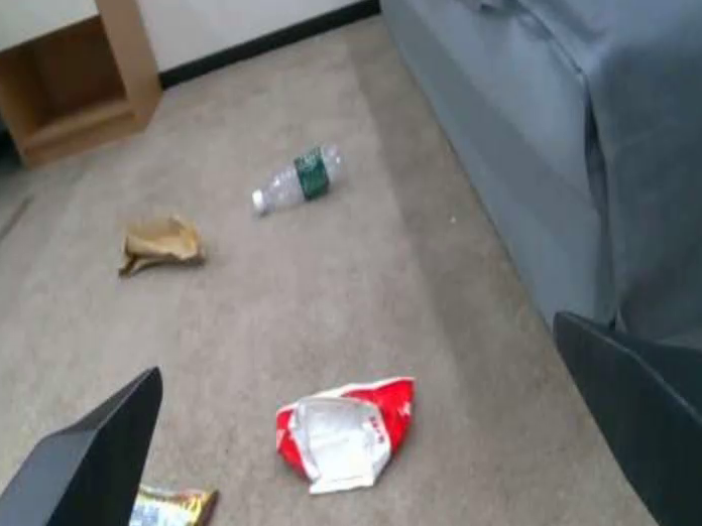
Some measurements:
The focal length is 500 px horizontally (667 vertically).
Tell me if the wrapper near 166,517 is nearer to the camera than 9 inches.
No.
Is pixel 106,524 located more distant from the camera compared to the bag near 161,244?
No.
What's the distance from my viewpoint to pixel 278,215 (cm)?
92.5 centimeters.
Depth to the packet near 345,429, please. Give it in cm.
51.4 centimeters.
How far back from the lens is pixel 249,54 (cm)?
172.7 centimeters.
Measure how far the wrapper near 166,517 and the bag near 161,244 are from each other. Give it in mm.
451 millimeters.
